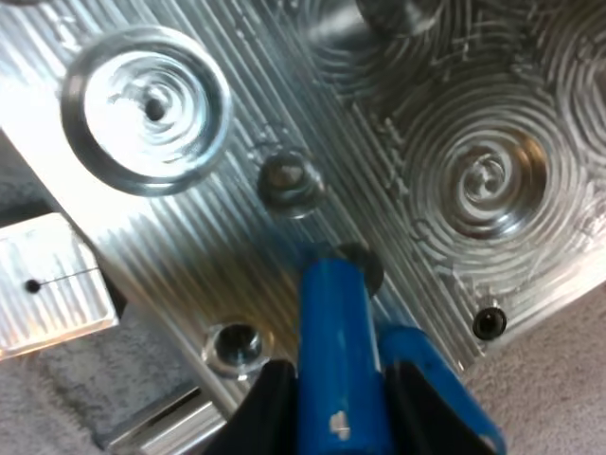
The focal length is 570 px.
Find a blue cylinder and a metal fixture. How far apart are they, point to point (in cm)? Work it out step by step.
Blue cylinder: at (342, 409), depth ≈ 9.2 cm
Metal fixture: at (146, 99), depth ≈ 14.3 cm
Difference across the image ≈ 7.7 cm
Depth difference = 14.3 - 9.2 = 5.1 cm
Distance = √(difference across the image² + depth difference²) = √(7.7² + 5.1²) = 9.2 cm
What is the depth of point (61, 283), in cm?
17.5
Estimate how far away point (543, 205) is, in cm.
16.3
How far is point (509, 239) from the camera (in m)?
0.16
